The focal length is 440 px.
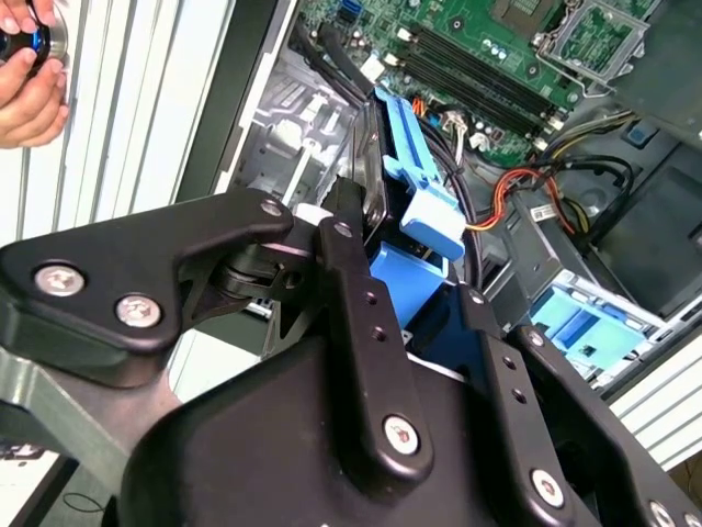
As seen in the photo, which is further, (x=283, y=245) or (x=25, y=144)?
(x=25, y=144)

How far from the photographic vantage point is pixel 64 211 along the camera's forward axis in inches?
19.45

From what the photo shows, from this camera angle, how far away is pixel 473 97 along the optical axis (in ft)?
1.22

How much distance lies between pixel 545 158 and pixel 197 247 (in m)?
0.38

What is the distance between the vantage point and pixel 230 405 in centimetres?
6.4

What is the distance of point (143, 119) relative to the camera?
0.43 meters

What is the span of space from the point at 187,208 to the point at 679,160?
44.3 centimetres

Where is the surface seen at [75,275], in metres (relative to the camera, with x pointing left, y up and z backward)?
(0.043, -0.002, -0.067)

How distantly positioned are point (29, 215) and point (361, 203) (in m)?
0.52

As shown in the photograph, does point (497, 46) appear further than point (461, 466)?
Yes

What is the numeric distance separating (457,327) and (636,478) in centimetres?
4.7

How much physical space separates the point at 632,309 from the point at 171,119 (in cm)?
43.3

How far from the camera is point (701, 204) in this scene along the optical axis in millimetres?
333

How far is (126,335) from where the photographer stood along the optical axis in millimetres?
62

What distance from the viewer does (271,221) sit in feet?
0.34

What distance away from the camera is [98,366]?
0.206 feet

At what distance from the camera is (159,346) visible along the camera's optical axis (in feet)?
0.21

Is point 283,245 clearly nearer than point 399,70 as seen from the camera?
Yes

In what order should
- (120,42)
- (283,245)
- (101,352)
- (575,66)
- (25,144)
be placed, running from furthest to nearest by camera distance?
(25,144) → (120,42) → (575,66) → (283,245) → (101,352)

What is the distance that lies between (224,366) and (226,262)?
21.41 inches

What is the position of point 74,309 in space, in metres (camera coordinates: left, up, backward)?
(0.039, -0.007, -0.062)

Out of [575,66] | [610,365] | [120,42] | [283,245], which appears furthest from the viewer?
[120,42]

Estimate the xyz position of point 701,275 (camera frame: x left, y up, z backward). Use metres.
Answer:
(-0.241, -0.010, -0.294)
